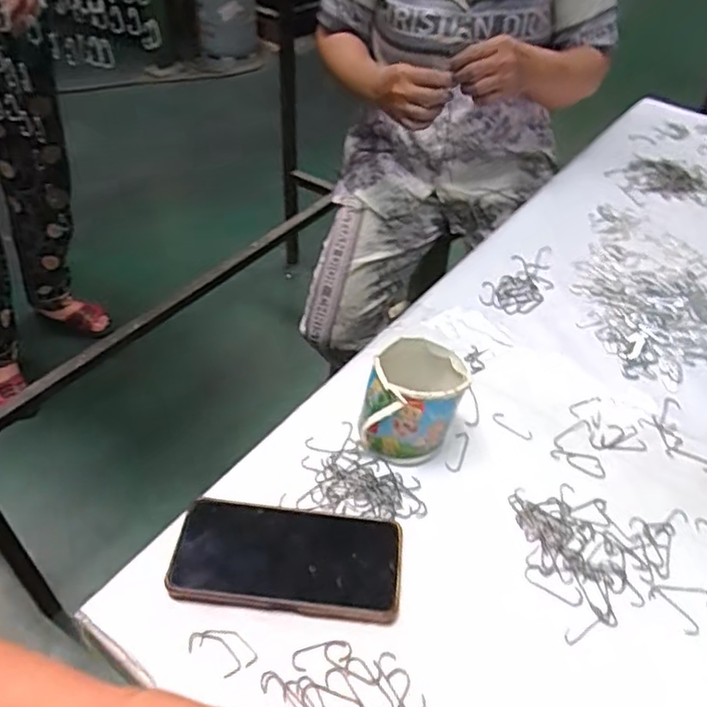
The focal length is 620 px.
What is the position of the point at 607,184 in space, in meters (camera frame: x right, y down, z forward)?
(0.382, -0.254, 0.939)

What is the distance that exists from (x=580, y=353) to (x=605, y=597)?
0.889 feet

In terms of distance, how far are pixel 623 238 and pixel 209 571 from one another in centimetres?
67.8

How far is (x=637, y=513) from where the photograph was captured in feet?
1.712

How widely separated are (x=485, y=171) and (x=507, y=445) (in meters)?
0.661

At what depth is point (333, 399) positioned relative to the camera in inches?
23.74

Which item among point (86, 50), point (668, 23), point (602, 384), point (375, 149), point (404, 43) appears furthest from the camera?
point (668, 23)

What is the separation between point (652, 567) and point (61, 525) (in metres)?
1.441

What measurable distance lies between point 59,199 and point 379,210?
92.0 cm

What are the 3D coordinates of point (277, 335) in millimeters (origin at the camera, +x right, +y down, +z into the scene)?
(-224, -54, 1839)

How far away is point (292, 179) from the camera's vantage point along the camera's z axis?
1994 mm

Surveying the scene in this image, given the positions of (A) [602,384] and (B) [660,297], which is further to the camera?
(B) [660,297]

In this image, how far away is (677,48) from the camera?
1.496 meters

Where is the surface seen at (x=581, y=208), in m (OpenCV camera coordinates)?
(0.320, -0.203, 0.876)

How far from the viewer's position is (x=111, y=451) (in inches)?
64.69

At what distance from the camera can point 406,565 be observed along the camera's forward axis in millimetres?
474

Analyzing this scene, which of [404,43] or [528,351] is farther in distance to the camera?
[404,43]

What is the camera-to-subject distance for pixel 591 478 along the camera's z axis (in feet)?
1.798

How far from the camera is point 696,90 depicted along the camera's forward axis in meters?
1.590

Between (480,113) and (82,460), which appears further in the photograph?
(82,460)

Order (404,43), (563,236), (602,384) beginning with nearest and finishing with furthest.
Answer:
(602,384), (563,236), (404,43)

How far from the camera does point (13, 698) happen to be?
10.84 inches

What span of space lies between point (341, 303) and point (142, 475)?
0.859m
